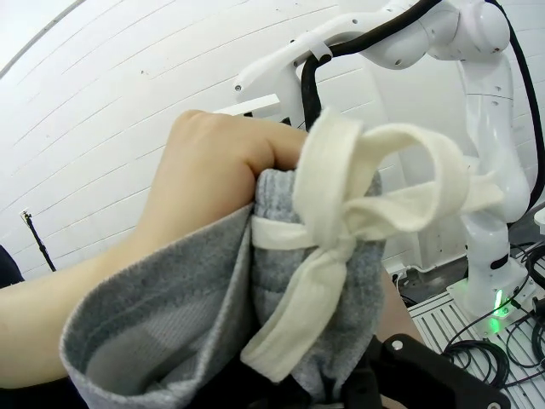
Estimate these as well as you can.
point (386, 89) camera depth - 1.45 m
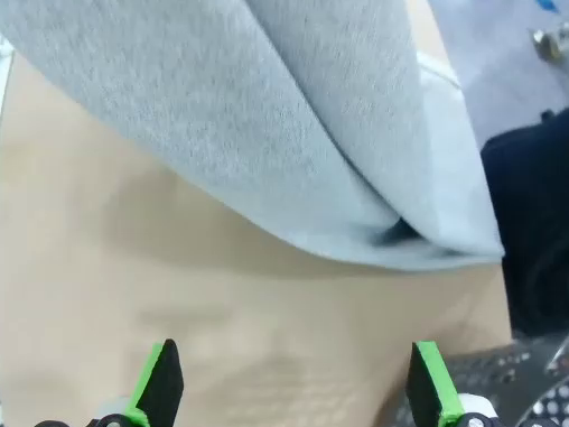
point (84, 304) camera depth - 0.34 m
